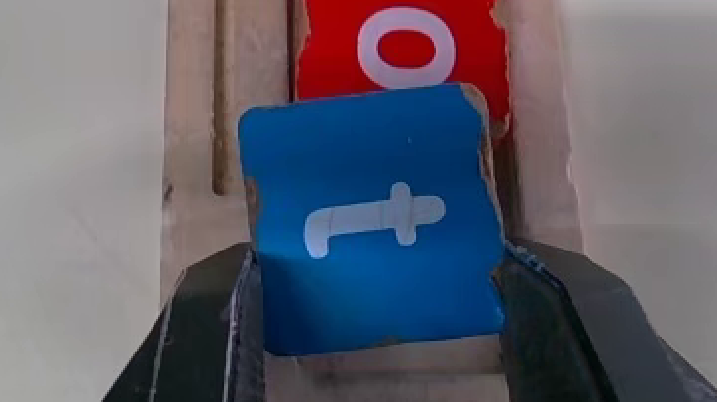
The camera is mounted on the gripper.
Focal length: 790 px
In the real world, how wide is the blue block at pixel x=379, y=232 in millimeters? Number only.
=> 30
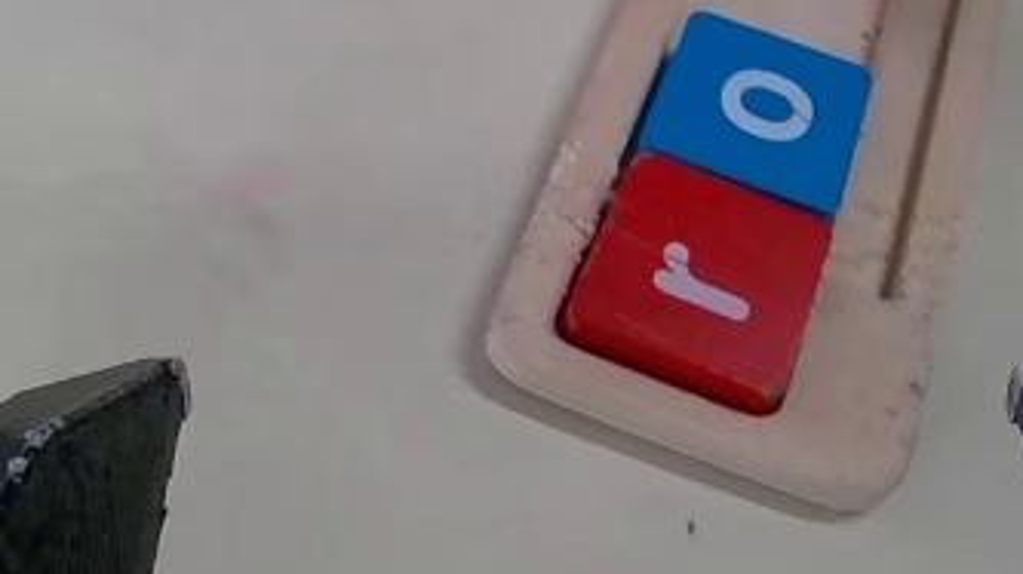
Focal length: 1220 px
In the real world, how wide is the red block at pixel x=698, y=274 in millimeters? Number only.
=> 29
